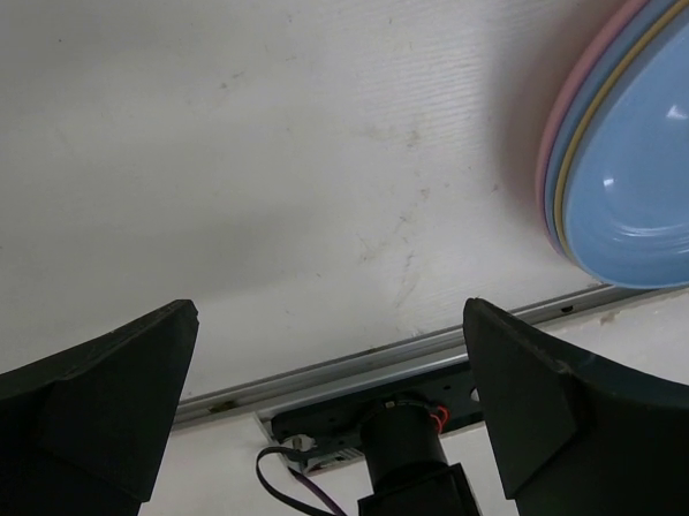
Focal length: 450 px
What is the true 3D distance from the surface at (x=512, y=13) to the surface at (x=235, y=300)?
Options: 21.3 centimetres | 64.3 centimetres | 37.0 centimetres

21.3 centimetres

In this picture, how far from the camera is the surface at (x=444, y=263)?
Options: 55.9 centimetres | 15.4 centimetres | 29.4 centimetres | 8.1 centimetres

29.4 centimetres

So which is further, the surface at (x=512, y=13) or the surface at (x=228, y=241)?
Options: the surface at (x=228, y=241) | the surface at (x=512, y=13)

the surface at (x=228, y=241)

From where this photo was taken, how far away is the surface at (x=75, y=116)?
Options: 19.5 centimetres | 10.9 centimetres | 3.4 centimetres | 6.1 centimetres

19.5 centimetres

